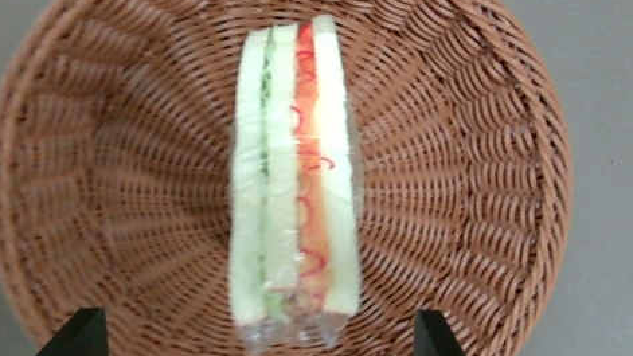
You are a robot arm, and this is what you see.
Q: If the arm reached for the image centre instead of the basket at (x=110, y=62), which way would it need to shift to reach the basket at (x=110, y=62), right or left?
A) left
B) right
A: A
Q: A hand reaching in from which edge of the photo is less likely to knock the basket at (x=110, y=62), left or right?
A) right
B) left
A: A
